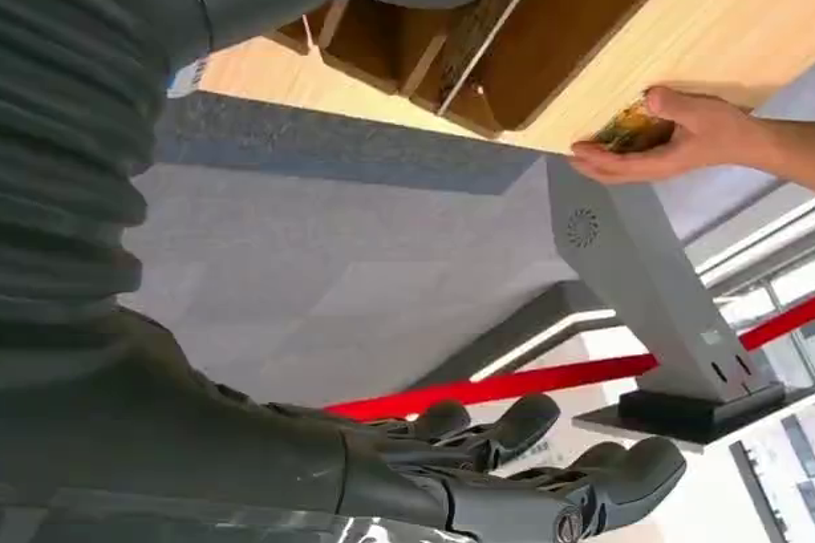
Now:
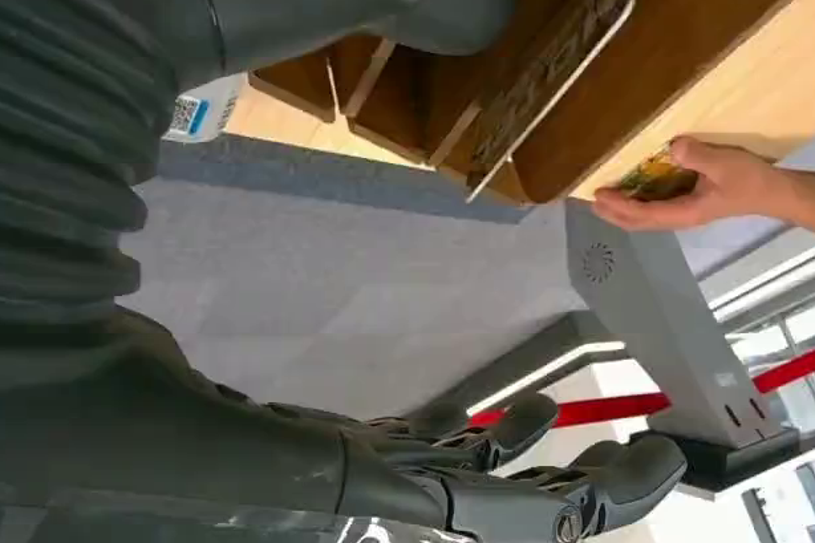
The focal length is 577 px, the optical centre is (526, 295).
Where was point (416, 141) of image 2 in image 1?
[387, 71]
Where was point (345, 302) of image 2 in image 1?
[333, 281]
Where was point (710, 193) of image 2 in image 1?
[687, 142]
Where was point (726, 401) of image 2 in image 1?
[713, 359]
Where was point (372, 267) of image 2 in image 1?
[358, 245]
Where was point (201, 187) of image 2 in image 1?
[179, 169]
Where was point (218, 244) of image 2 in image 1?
[200, 227]
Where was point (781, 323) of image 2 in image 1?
[767, 285]
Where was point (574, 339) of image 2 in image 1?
[563, 309]
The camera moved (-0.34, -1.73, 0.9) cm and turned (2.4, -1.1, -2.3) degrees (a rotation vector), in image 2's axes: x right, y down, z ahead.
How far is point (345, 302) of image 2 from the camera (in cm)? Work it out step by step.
Same point in image 1: (333, 281)
Lens distortion: small
With the camera's turn undone = (333, 281) rotated by (-2.4, 1.1, 2.3) degrees = (346, 298)
Disparity in y = 298 − 302 = -4 px, too small to triangulate
Depth ≈ 235.6 cm
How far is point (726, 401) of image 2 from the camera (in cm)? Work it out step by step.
Same point in image 1: (713, 359)
Lens distortion: small
With the camera's turn undone = (713, 359) rotated by (-2.4, 1.1, 2.3) degrees = (723, 392)
Disparity in y = 392 − 401 = -9 px, too small to triangulate
Depth ≈ 113.5 cm
